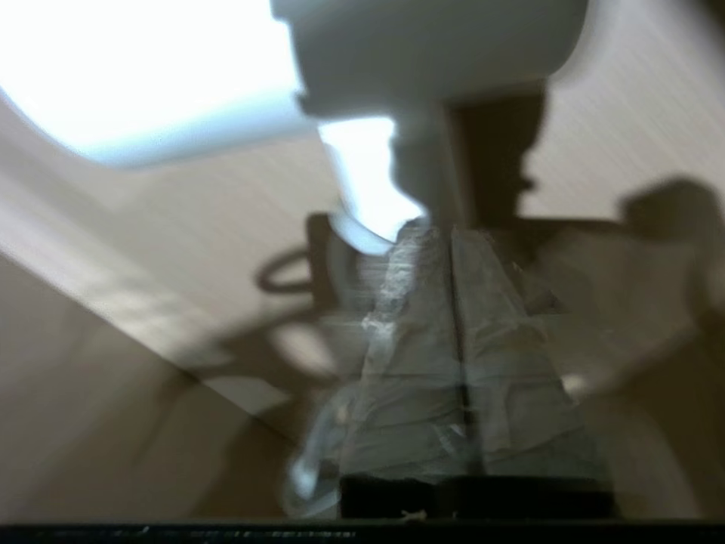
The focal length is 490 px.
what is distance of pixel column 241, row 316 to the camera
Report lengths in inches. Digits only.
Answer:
7.8
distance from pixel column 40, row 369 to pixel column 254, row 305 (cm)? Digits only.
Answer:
7.5
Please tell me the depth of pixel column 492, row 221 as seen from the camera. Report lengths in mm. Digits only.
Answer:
156
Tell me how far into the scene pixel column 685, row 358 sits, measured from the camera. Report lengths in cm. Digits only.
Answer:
17.7
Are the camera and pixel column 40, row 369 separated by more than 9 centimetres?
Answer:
Yes.
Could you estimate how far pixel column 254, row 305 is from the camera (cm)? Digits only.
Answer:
19.5
